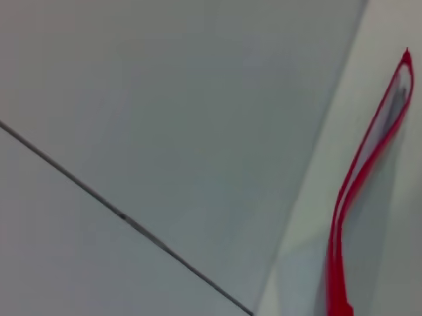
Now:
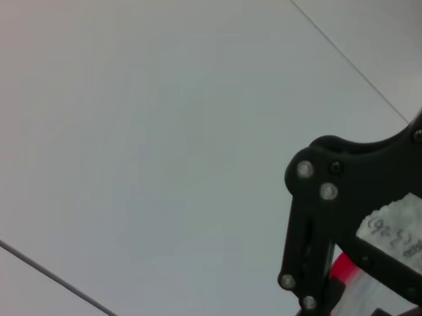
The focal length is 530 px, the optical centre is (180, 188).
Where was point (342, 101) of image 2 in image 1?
out of view
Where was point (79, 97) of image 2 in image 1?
out of view
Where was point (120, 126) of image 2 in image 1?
out of view
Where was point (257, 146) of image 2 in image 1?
out of view
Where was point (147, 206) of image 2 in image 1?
[73, 19]
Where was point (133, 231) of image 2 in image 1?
[55, 44]
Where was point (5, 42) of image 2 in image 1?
out of view
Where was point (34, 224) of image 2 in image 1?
out of view
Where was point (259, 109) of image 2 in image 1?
out of view
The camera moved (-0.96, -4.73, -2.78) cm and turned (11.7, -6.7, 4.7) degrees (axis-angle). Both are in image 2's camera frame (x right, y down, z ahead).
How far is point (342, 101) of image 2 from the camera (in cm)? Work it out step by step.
Match in image 1: out of view, so can't triangulate
Depth by eye ≈ 58.2 cm
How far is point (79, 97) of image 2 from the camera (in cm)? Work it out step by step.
Match in image 1: out of view, so can't triangulate
Depth by eye ≈ 39.4 cm
